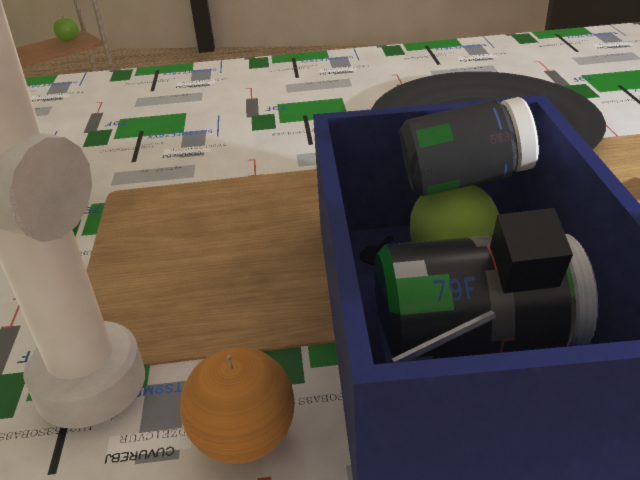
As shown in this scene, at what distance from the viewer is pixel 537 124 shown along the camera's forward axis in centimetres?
54.8

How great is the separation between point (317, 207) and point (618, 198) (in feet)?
0.993

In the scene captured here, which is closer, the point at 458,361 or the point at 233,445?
the point at 458,361

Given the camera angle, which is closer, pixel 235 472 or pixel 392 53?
pixel 235 472

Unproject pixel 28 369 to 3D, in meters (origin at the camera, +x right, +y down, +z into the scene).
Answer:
(-0.200, 0.089, 0.444)

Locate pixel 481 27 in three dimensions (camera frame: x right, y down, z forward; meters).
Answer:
(0.886, -1.166, 3.546)

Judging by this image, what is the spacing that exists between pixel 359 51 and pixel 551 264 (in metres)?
0.694

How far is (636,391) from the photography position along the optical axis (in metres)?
0.326

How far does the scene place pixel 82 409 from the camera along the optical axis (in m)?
0.430

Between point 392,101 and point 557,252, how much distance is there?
469 mm

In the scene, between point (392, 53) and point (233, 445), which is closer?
point (233, 445)

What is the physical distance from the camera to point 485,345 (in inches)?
16.57

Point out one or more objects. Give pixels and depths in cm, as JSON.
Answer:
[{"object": "jar", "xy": [471, 289], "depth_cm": 41.4}, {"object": "cube", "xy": [530, 250], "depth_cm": 38.6}]

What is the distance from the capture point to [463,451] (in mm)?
345

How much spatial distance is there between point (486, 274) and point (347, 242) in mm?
95

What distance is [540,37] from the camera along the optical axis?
3.319ft

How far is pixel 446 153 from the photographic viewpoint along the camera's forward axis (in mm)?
475

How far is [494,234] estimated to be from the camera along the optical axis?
41.6 cm
